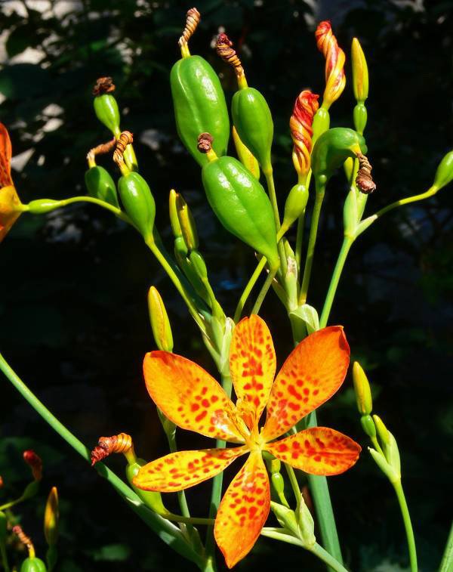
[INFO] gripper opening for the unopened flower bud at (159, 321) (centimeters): 0.4
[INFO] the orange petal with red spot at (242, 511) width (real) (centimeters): 1.0
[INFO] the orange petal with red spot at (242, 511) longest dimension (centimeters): 2.5
